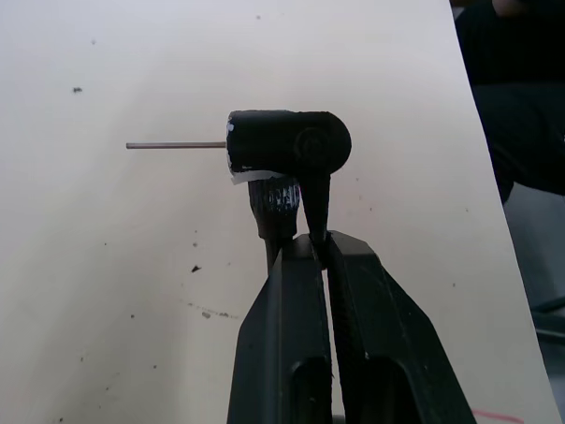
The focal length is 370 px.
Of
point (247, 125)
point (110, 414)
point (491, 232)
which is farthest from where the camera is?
point (491, 232)

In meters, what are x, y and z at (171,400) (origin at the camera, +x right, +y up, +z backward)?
(-0.045, -0.077, -0.150)

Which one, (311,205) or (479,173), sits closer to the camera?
(311,205)

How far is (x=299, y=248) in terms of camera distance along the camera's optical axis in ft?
0.296

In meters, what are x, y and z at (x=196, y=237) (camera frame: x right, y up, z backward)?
(-0.046, -0.014, -0.199)

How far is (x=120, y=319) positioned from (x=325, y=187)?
0.414 ft

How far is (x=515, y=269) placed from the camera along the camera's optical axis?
0.679 ft

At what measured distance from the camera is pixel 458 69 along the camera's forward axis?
33.3 centimetres

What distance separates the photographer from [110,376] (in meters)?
0.153

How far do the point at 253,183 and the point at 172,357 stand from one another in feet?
0.335

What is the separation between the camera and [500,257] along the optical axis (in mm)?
211

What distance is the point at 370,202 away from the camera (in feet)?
0.735

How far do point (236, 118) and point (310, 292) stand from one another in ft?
0.148

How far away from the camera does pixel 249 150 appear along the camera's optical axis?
0.087 meters

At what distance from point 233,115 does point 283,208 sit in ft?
0.085

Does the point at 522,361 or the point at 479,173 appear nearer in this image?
the point at 522,361

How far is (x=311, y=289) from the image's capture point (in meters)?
0.070
